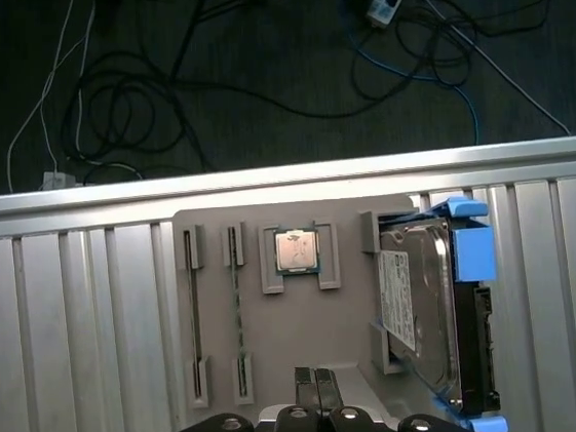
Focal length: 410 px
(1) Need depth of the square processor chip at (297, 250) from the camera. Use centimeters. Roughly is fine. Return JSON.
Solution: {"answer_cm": 33}
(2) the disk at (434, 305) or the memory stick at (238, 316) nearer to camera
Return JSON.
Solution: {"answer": "disk"}
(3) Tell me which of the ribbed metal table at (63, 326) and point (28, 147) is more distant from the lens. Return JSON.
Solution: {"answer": "point (28, 147)"}
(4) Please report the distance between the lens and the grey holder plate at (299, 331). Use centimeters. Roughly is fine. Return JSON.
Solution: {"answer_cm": 34}
